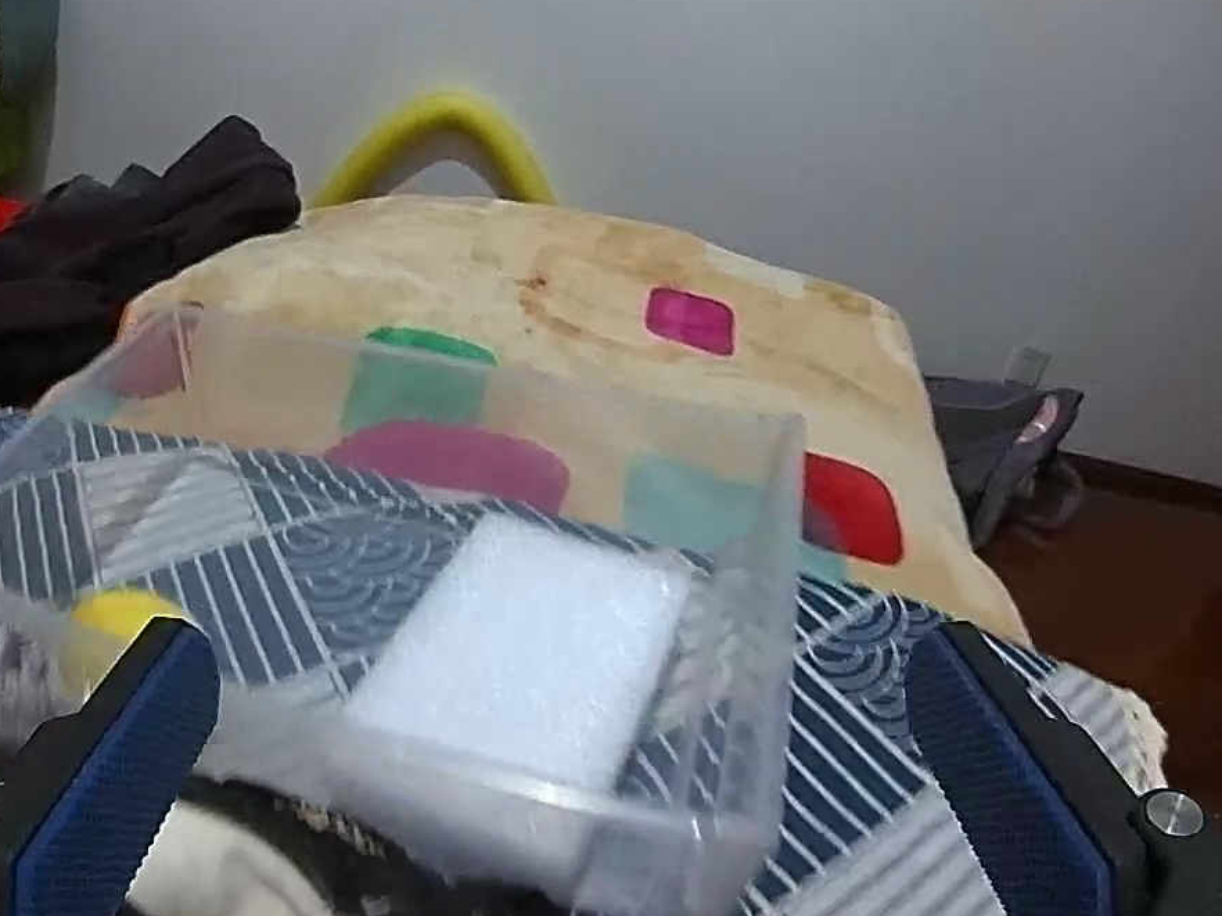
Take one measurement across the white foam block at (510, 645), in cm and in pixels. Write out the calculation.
Physical size ≈ 8.0 cm
Edges: (408, 615), (656, 689)
Size in the image = √((656 - 408)² + (689 - 615)²) = 259 px
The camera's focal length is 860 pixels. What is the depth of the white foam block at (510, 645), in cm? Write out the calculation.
Distance = focal length × physical size / size in the image = 860 × 8.0 / 259 = 26.6 cm
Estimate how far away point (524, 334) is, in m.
0.69
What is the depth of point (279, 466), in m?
0.36
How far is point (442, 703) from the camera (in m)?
0.23
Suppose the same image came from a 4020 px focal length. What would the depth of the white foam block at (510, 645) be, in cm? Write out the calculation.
Distance = focal length × physical size / size in the image = 4020 × 8.0 / 259 = 124.2 cm
